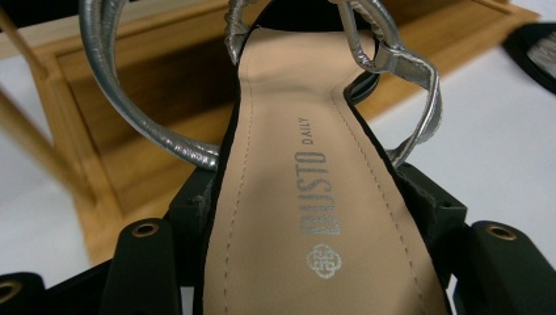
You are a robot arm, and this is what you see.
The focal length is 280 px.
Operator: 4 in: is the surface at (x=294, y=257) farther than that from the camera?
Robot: No.
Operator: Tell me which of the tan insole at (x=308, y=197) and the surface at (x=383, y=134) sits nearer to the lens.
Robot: The tan insole at (x=308, y=197).
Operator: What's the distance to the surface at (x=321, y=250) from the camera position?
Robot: Approx. 2.6 in.
